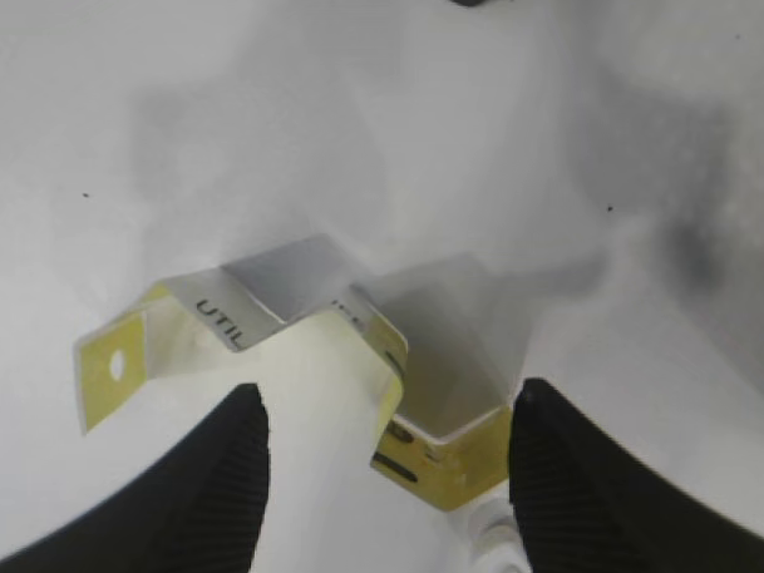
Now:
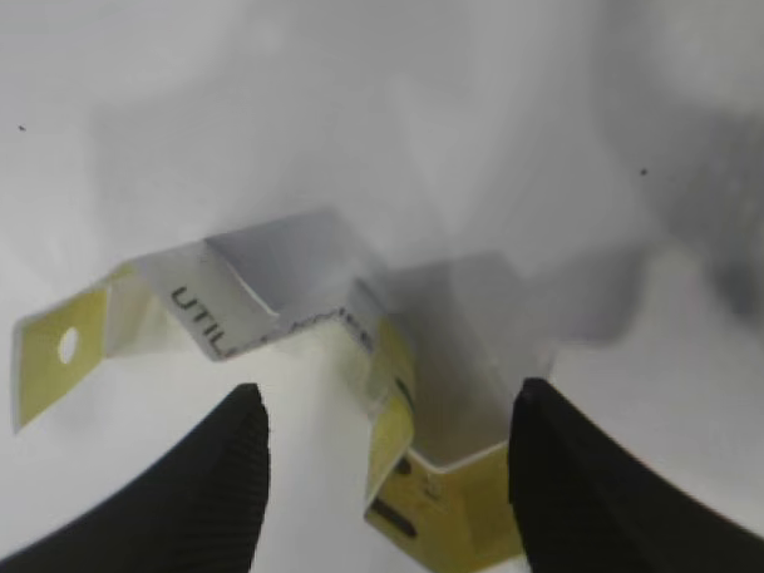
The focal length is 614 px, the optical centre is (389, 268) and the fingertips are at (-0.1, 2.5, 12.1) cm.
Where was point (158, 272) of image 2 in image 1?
[184, 290]
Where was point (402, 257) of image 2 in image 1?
[388, 264]
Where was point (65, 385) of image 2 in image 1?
[119, 398]
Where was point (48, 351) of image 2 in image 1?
[101, 368]
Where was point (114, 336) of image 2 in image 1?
[153, 357]
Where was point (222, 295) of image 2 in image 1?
[238, 305]
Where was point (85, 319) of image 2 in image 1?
[129, 341]
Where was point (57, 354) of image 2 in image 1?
[108, 371]
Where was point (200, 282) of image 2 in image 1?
[218, 296]
